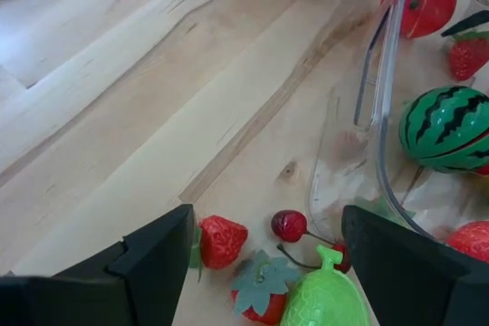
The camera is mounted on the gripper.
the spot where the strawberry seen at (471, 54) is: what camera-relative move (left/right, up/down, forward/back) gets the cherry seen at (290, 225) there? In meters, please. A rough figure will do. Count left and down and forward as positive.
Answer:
[-0.17, -0.14, 0.07]
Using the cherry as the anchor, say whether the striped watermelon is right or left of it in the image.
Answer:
right
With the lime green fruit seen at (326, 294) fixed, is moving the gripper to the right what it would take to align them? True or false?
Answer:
true
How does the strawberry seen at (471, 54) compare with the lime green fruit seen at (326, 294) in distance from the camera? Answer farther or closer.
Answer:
farther
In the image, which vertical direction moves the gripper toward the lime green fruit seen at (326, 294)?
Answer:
down
